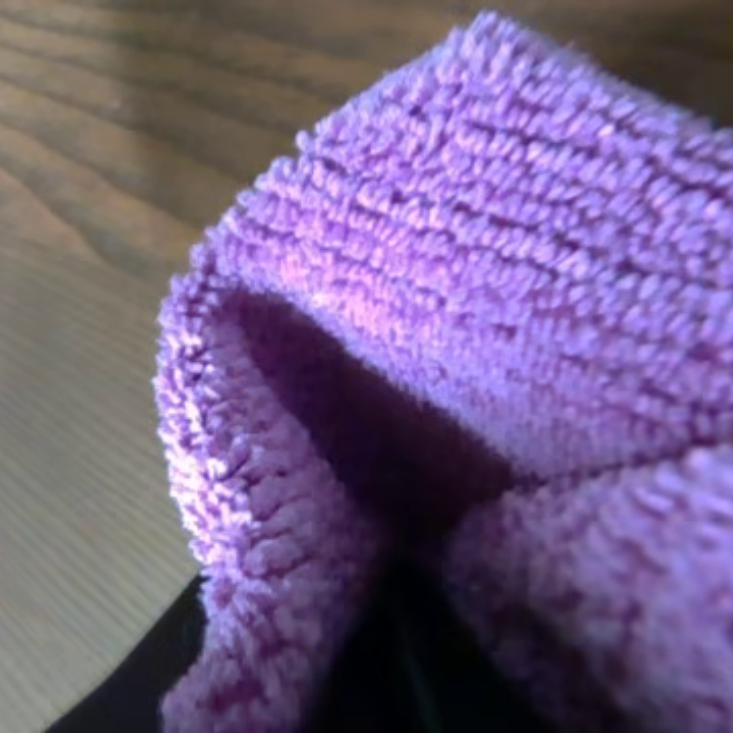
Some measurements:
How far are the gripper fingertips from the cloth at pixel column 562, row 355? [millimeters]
Distance is 51 mm.

